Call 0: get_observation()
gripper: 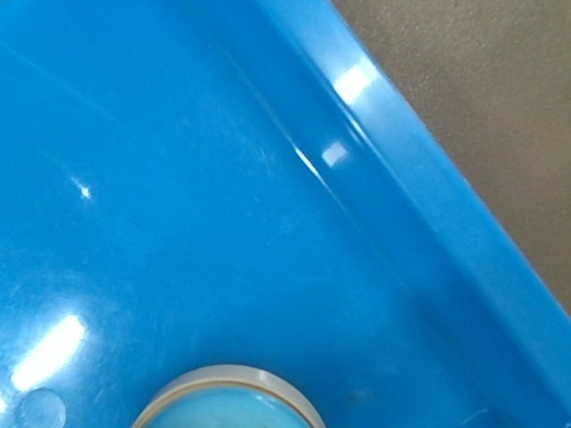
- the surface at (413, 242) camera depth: 0.148 m.
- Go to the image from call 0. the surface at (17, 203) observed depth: 0.166 m.
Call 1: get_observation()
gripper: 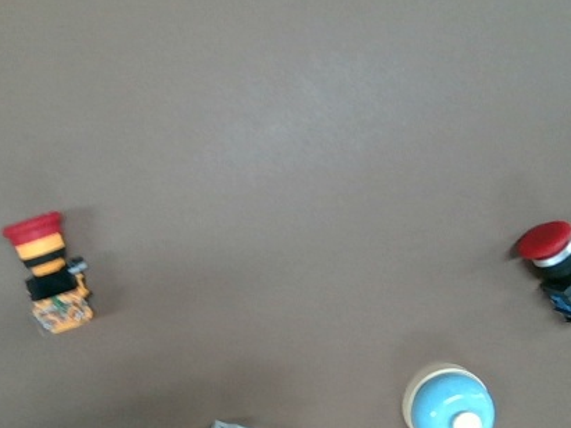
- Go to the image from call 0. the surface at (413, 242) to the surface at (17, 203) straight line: 0.121 m.
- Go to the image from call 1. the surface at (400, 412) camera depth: 0.404 m.
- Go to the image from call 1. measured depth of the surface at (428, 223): 0.401 m.
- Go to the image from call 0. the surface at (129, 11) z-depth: 0.169 m.
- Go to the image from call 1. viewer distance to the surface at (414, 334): 0.403 m.
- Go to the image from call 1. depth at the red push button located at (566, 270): 0.383 m.
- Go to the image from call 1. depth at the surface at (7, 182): 0.365 m.
